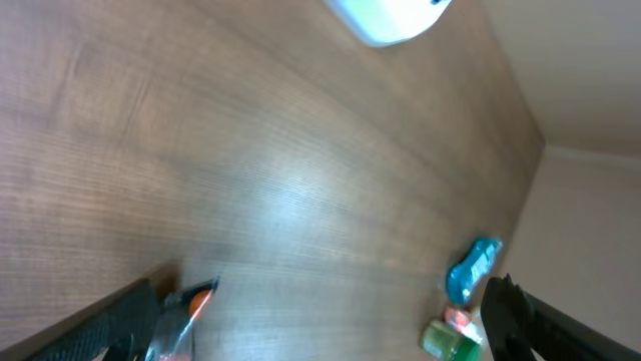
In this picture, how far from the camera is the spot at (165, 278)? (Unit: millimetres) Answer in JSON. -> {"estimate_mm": 243}
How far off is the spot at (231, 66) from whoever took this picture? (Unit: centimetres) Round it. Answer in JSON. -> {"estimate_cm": 24}
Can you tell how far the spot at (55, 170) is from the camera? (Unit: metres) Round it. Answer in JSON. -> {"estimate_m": 0.19}
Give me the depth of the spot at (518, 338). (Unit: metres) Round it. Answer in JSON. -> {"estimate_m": 0.08}
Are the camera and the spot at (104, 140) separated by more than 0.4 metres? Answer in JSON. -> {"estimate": false}
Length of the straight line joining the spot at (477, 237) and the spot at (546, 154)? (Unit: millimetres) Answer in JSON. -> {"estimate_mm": 385}
